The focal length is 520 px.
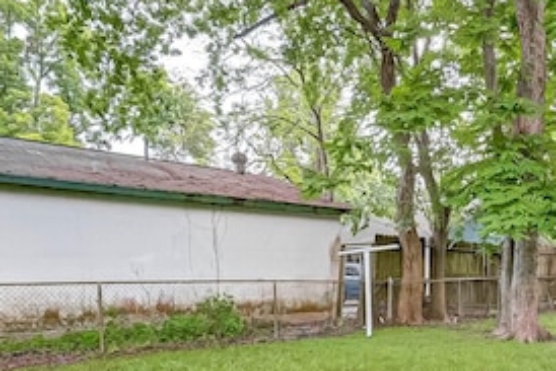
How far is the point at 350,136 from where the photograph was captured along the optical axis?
9.54 m

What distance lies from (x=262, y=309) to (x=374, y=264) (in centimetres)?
276

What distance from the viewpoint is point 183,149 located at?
26.8 meters

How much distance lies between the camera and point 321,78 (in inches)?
598

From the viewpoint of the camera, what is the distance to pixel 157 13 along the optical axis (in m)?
10.9

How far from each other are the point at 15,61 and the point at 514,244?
20765 millimetres

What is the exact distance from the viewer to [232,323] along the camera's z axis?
928 cm

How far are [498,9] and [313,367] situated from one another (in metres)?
6.27

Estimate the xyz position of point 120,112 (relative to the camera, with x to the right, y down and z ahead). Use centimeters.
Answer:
(-276, -123, 1108)

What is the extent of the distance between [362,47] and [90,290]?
283 inches

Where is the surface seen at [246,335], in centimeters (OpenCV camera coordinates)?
(-50, 273, 941)

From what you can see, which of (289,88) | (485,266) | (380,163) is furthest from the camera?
(289,88)

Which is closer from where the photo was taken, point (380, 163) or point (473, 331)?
point (473, 331)

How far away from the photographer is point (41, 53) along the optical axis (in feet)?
80.3

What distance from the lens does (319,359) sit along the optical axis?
21.8 feet

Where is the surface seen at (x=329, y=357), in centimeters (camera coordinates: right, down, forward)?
(72, 233, 676)

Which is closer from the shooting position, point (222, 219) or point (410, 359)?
point (410, 359)

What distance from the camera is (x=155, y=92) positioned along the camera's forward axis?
11.2 meters

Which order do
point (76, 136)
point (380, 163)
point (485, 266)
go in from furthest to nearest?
point (76, 136)
point (485, 266)
point (380, 163)

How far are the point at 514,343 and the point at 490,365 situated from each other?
1.84m

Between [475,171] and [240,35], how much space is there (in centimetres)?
613

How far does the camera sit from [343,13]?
1168 centimetres
